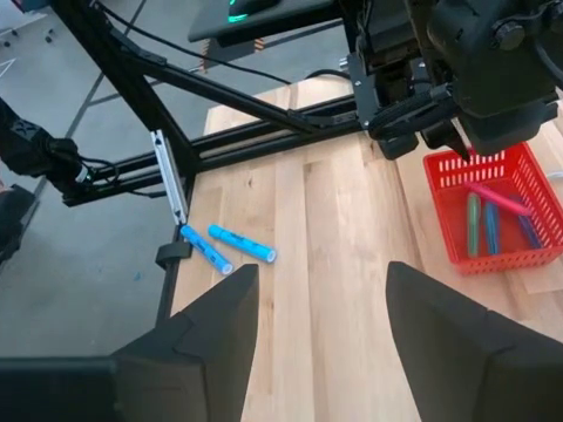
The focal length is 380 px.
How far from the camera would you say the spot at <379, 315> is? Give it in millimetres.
420
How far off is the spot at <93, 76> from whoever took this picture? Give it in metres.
3.347
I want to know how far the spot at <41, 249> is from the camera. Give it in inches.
82.5
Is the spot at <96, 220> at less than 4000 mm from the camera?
Yes.
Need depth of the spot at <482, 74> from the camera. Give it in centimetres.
21.2
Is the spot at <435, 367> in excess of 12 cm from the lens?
No.
